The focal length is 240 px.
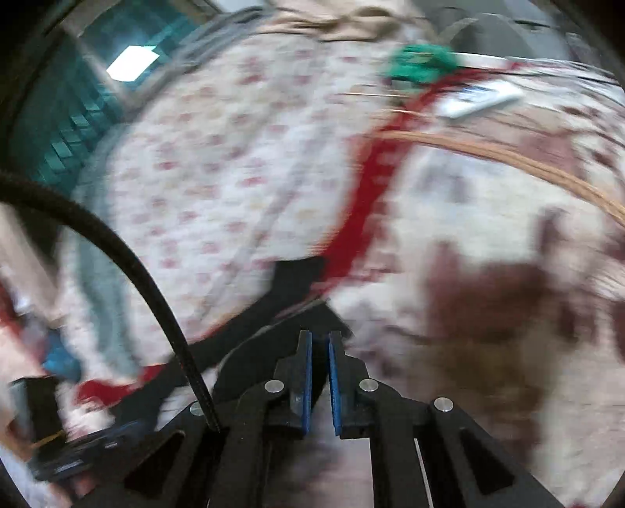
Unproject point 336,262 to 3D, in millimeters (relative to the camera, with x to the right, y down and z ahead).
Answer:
(34, -22, 363)

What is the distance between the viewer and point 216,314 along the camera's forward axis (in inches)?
18.55

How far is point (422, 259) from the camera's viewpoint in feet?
0.647

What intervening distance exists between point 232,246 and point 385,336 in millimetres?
329

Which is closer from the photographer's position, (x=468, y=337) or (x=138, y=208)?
(x=468, y=337)

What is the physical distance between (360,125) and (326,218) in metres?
0.181

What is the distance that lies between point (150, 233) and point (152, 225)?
0.019 m

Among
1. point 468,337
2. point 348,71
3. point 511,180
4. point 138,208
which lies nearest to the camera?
point 511,180

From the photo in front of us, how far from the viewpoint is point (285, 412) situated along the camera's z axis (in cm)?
6.9

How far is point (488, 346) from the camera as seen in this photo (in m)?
0.112

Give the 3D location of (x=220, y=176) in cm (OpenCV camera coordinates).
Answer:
(-19.5, -21.2, 44.4)

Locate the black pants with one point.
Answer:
(265,352)

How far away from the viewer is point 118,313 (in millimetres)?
505

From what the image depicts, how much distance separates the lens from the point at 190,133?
0.398 m

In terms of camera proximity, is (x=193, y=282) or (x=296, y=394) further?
(x=193, y=282)

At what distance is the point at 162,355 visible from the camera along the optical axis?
52.3cm

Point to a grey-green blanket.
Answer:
(101, 281)

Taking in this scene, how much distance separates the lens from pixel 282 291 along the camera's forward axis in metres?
0.363

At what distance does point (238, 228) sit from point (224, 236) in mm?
33
